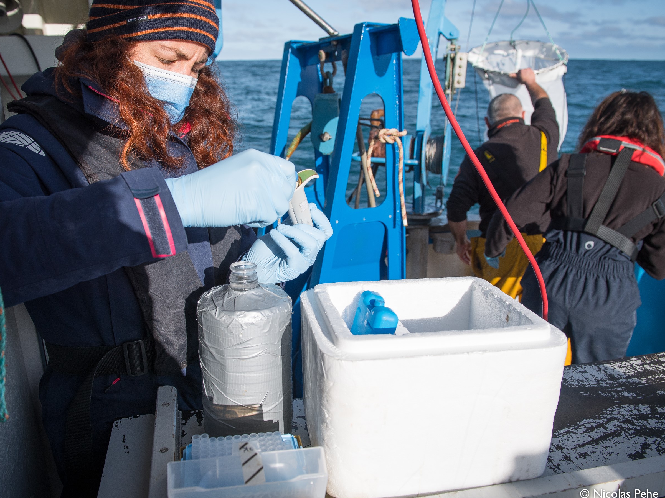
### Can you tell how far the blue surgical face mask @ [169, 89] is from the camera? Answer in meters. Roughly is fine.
1.00 m.

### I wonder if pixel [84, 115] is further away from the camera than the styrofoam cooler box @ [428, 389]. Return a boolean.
True

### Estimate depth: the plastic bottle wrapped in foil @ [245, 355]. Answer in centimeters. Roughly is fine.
72 cm.

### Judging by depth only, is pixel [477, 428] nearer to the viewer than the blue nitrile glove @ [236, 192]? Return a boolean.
True

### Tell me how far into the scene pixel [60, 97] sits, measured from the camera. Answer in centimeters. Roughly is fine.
90 cm.

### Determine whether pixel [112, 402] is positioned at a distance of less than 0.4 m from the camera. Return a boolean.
False

